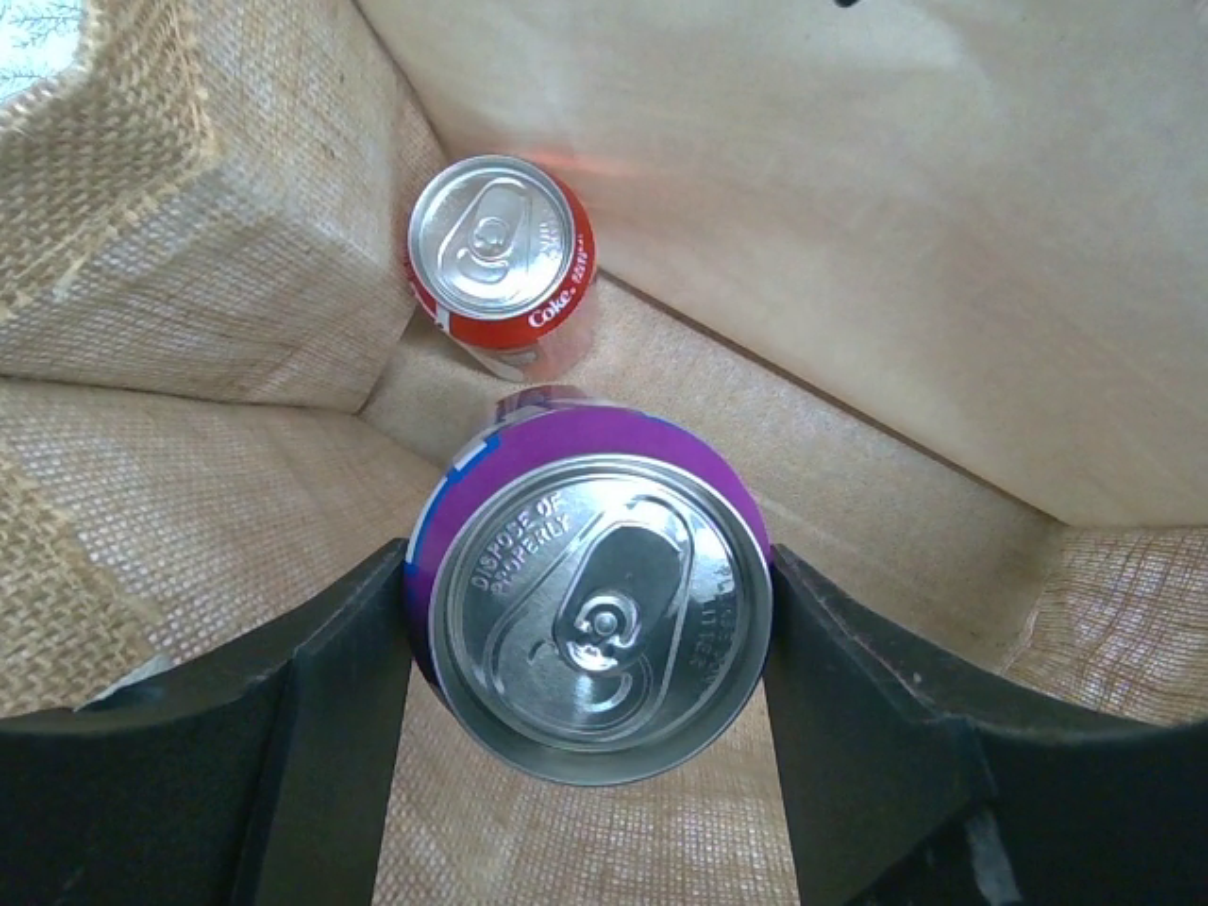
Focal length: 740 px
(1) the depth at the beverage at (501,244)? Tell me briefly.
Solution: About 0.239 metres.
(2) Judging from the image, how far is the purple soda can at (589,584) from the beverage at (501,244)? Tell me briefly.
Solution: About 0.160 metres, straight-line.
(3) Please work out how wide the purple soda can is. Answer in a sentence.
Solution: That'd be about 0.059 metres.
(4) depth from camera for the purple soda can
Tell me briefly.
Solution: Estimated at 0.110 metres.
